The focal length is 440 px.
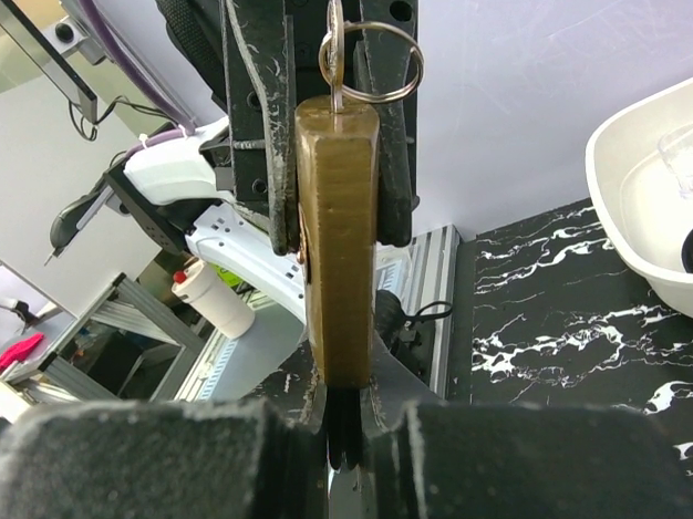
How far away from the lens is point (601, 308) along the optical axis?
46.1cm

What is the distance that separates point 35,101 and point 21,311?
1.278m

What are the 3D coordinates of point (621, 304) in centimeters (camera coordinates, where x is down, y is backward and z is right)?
(4.8, -45.0, 28.9)

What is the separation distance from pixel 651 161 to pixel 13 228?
225.9 centimetres

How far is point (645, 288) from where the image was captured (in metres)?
0.447

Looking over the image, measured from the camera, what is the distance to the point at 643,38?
0.505 meters

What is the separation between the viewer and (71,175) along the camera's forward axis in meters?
2.113

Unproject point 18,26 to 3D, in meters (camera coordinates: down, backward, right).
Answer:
(-0.283, -0.525, -0.398)

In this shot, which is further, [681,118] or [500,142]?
[500,142]

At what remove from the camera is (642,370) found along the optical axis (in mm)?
390

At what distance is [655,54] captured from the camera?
512mm

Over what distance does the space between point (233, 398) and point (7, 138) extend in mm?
1928

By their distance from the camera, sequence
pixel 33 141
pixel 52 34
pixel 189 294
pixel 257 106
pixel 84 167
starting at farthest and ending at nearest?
pixel 84 167 > pixel 33 141 > pixel 189 294 > pixel 52 34 > pixel 257 106

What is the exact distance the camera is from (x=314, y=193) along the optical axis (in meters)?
0.071

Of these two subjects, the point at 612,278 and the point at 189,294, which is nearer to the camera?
the point at 612,278

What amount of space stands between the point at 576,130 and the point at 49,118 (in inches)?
92.70

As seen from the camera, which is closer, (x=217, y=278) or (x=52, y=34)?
(x=52, y=34)

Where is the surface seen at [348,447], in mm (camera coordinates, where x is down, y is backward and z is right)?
(42, -97, 0)

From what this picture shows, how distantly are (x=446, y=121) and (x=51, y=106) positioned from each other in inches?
87.94

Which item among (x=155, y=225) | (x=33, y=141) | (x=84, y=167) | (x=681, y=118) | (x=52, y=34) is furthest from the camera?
(x=84, y=167)

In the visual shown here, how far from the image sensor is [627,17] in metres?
0.496

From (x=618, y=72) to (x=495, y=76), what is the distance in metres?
0.146

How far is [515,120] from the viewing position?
0.603 meters
